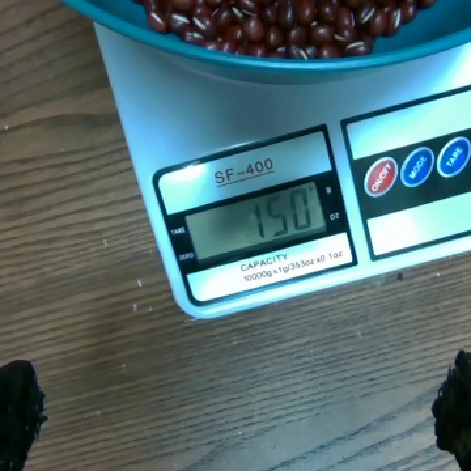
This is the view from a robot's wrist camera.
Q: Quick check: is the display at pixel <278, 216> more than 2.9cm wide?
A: no
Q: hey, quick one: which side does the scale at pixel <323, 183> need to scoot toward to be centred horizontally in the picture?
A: left
